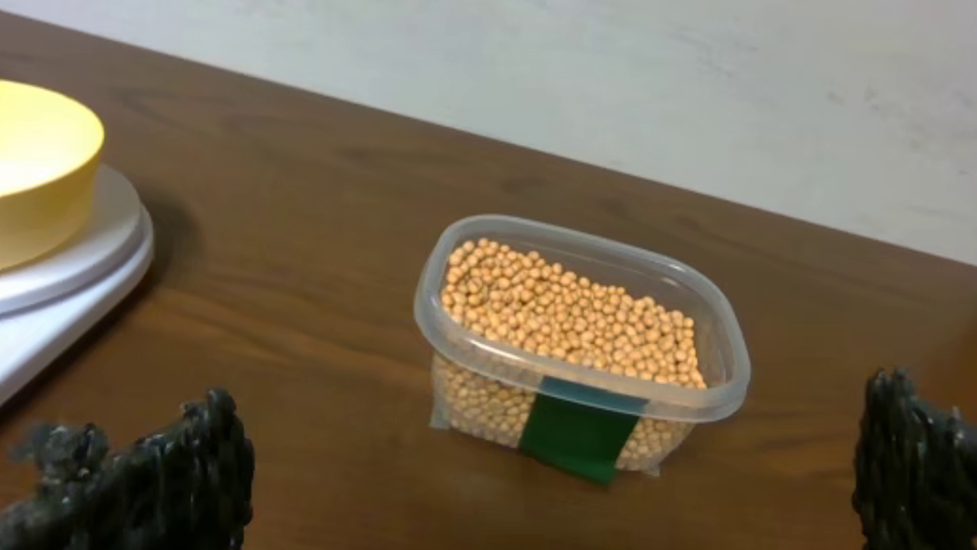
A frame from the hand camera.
Prompt: Does the pale yellow bowl at <23, 135> fall inside the left half of the frame?
Response: yes

Prompt: If a crop mistakenly cut the pale yellow bowl at <23, 135> out of the photo, which half was removed, right or left?
Response: left

Prompt: Is there more horizontal room between the white scale at <19, 312> and the left edge of the photo than between it and the right edge?
Response: no

